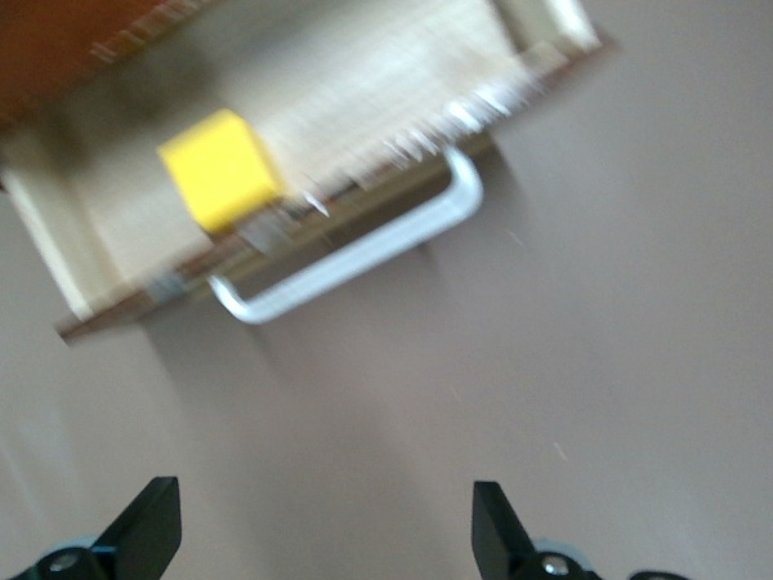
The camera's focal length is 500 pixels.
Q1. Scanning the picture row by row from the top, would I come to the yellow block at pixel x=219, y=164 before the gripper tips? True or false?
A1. true

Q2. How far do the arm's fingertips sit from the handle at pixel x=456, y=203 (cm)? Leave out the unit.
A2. 18.9

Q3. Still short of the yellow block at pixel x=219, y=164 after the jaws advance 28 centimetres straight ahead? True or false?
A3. false

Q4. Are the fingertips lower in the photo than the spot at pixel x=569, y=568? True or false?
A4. false

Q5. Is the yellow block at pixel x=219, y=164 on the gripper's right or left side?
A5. left

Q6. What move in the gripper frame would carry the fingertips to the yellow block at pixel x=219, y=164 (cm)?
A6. left 6.7, up 12.7, forward 12.3

